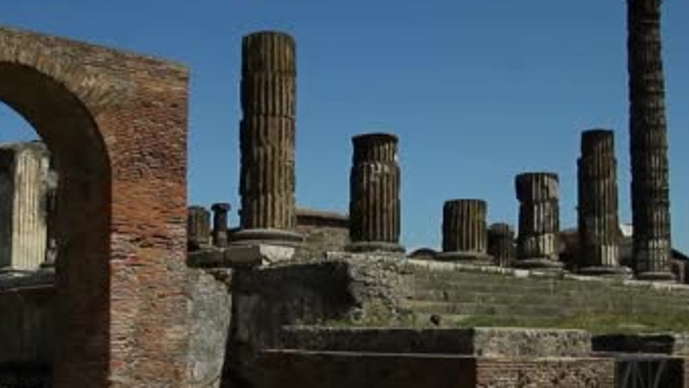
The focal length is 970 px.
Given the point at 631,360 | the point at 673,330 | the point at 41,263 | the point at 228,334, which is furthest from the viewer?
the point at 41,263

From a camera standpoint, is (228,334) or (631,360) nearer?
(631,360)

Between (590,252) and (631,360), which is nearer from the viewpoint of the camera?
(631,360)

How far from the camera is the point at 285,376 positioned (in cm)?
913

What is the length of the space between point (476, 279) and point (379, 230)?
2404mm

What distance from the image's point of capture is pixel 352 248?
16.2m

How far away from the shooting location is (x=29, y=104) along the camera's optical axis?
11871mm

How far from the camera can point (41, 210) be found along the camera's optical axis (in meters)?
19.2

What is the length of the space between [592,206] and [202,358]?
39.3ft

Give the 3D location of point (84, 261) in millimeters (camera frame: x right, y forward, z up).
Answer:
(-3230, 11807, -828)

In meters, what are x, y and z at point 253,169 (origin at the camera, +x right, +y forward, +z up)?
(-1.42, 14.96, 0.38)

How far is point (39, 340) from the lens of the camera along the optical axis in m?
15.2

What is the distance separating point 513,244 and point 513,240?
16 cm

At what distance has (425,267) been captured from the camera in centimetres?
1370

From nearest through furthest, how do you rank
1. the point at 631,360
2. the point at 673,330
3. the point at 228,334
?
the point at 631,360
the point at 673,330
the point at 228,334

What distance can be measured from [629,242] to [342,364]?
101 ft

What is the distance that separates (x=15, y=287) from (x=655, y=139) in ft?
47.5

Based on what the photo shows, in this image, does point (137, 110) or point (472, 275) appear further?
point (472, 275)

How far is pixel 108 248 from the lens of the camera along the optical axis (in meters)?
11.4

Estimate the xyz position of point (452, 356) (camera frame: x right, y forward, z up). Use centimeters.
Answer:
(84, 757, -127)

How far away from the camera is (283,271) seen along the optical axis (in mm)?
12720

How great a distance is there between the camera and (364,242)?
1620cm

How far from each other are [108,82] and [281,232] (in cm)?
396
